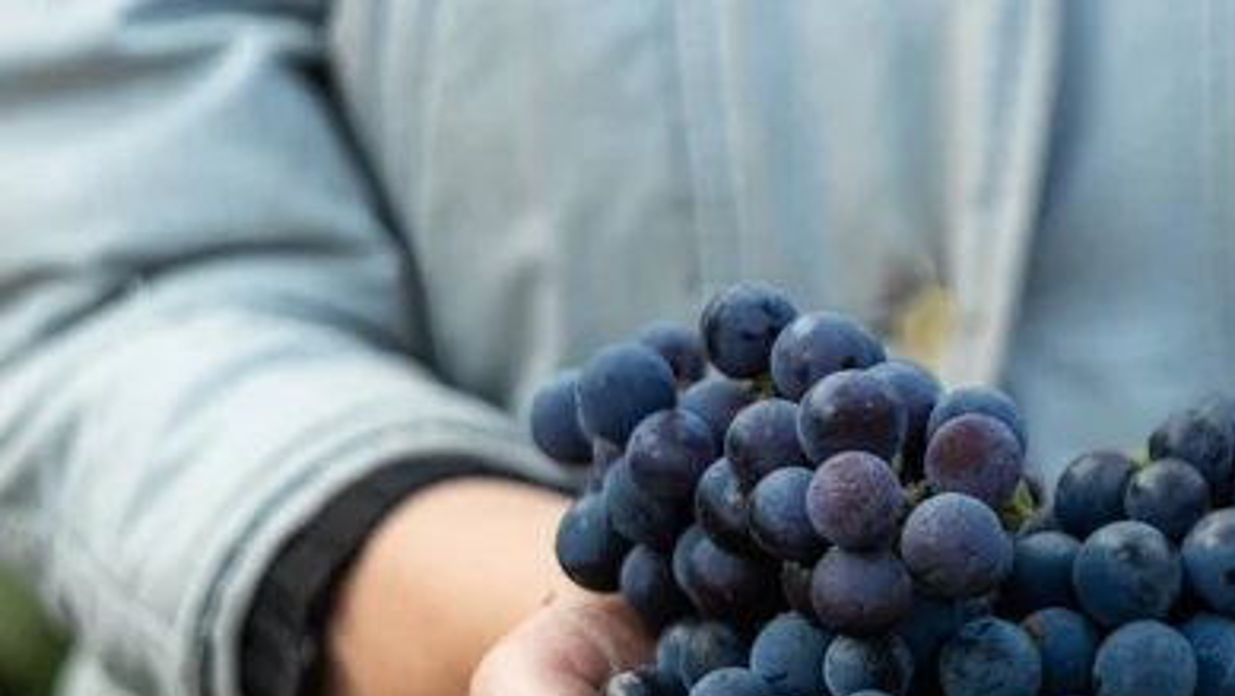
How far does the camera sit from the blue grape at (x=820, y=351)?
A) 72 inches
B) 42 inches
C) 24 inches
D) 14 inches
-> C)
